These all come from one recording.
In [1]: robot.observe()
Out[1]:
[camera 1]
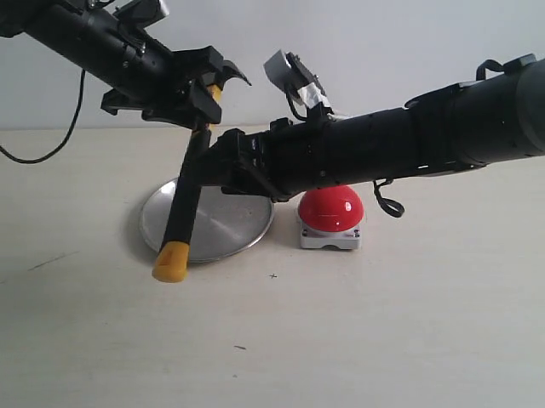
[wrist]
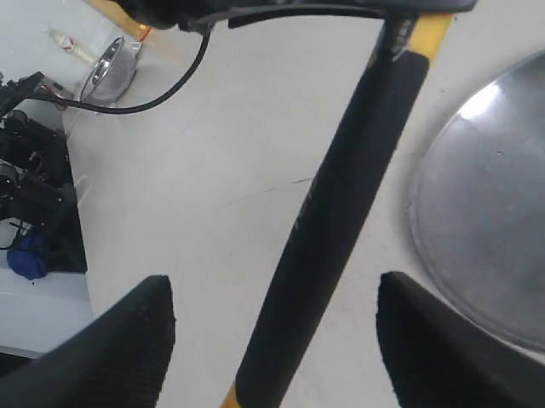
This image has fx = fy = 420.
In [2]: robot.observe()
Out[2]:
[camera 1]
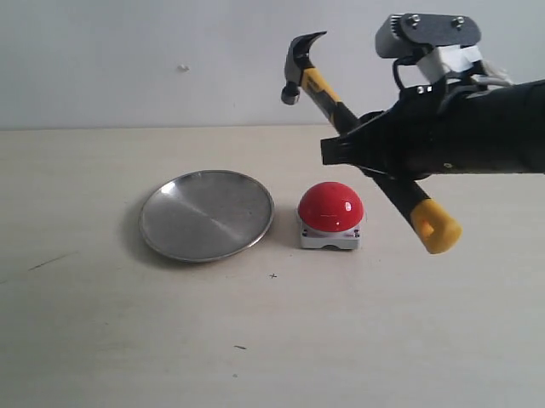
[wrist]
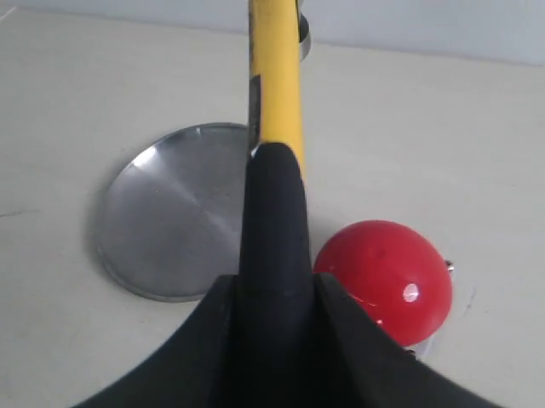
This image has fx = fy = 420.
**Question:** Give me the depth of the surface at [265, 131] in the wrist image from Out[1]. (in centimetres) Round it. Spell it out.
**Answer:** fifty-two centimetres

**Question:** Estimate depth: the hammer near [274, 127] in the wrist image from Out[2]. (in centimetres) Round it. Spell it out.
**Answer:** twelve centimetres

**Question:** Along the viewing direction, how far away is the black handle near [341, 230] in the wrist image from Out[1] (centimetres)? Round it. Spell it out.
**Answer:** twelve centimetres

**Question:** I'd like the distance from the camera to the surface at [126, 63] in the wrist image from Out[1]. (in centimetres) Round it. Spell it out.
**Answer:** one hundred six centimetres

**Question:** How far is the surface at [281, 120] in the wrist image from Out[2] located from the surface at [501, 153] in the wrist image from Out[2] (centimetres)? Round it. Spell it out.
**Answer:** thirty-five centimetres

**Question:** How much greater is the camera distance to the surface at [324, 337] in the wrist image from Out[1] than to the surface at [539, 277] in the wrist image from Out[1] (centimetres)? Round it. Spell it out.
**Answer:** eight centimetres

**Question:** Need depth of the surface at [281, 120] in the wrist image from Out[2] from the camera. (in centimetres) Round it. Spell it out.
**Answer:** twelve centimetres

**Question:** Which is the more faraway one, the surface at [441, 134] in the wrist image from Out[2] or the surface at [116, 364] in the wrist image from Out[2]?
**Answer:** the surface at [441, 134] in the wrist image from Out[2]

